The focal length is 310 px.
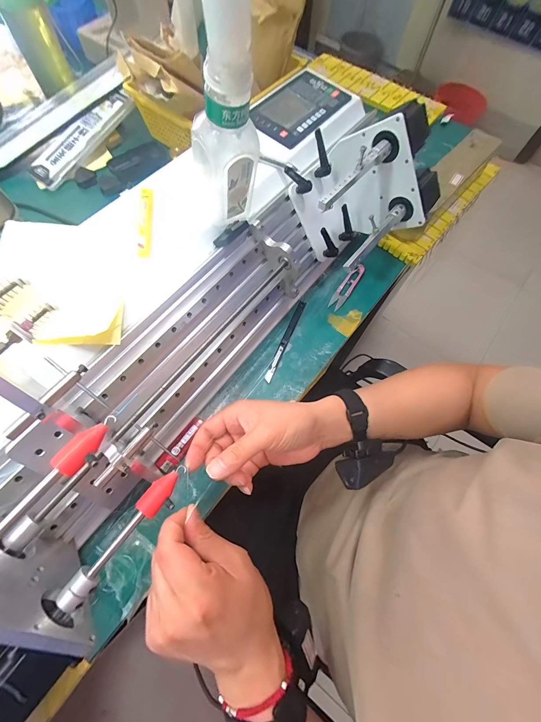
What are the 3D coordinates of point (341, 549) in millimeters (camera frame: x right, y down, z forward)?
(84, 224, 363)

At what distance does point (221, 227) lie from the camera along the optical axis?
37.7 centimetres

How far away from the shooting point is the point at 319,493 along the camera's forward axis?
0.457 m

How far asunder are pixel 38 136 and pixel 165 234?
482 millimetres

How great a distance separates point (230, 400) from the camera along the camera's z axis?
1.416 feet

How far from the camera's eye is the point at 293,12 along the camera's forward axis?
50.3 cm

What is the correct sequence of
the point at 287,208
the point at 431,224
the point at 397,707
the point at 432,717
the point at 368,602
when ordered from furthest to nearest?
the point at 431,224, the point at 287,208, the point at 368,602, the point at 397,707, the point at 432,717

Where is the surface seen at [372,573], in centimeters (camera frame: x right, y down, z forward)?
(10.1, 21.1, 30.3)

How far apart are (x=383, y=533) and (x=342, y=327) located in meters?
0.287

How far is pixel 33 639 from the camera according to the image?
21.0 cm

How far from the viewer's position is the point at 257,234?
38.8 cm

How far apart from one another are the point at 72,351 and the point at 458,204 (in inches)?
27.45

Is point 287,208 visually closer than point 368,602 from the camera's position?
No

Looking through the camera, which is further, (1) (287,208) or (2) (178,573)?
(1) (287,208)

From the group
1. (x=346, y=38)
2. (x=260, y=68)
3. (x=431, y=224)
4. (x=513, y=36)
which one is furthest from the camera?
(x=346, y=38)

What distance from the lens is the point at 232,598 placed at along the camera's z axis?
0.232 m

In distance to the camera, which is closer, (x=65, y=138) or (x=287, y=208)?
(x=287, y=208)

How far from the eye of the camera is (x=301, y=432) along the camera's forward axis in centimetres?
30.2

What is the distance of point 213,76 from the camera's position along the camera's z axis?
0.245 metres

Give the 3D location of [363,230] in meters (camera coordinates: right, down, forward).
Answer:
(0.149, -0.209, 0.490)

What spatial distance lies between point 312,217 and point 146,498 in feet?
1.354

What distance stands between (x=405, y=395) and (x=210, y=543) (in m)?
0.261

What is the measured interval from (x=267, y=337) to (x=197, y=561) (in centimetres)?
30.5
